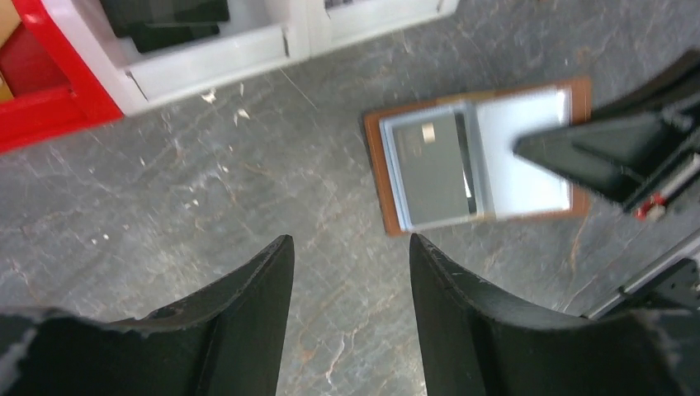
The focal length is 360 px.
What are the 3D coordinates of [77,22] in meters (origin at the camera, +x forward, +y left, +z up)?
(0.161, 0.127, 0.081)

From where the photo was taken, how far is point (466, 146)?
10.45 inches

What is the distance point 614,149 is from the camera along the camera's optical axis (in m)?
0.232

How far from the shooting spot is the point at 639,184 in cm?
23.0

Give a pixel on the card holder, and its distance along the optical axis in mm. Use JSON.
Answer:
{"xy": [521, 165], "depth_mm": 256}

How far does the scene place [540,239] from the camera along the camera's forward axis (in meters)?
0.362

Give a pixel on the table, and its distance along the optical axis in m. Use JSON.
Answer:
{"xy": [165, 207], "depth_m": 0.248}

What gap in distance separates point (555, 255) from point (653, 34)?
0.265 m

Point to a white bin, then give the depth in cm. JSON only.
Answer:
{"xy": [206, 62], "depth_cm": 20.9}

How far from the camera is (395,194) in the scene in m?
0.290

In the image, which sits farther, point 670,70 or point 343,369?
point 343,369

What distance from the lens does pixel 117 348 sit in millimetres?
43

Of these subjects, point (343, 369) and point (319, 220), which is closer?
point (319, 220)

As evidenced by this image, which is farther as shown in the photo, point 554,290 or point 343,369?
point 554,290

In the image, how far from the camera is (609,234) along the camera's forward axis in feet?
1.298

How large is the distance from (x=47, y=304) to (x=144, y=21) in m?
0.196

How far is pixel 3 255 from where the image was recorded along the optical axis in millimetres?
222

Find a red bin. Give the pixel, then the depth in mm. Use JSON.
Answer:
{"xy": [50, 94], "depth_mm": 188}

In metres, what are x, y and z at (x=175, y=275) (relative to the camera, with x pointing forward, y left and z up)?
(0.255, 0.130, -0.055)

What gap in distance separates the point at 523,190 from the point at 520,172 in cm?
1.4

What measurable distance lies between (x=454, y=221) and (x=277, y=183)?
14.4 centimetres
